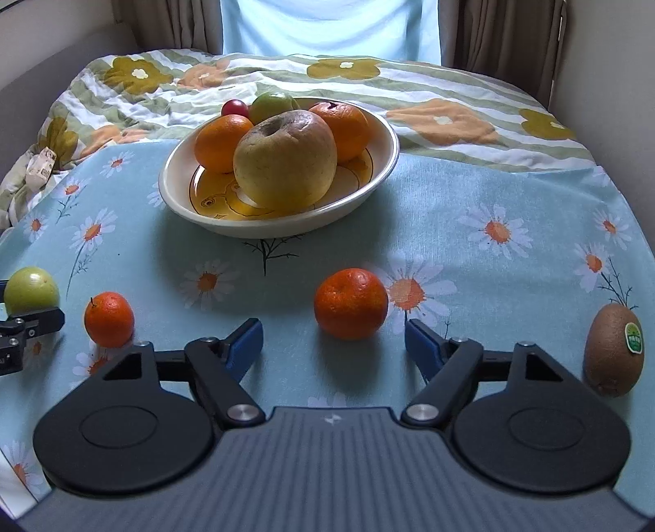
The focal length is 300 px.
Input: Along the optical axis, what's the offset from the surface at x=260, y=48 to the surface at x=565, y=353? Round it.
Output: -119 cm
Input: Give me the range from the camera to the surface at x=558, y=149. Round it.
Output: 59 cm
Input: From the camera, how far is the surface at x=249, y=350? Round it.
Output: 12 cm
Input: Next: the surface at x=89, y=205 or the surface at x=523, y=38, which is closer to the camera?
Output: the surface at x=89, y=205
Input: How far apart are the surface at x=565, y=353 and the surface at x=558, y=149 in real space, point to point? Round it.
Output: 70 cm
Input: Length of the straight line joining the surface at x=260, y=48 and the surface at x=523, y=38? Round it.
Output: 132 cm
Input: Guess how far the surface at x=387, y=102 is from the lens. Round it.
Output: 78 cm
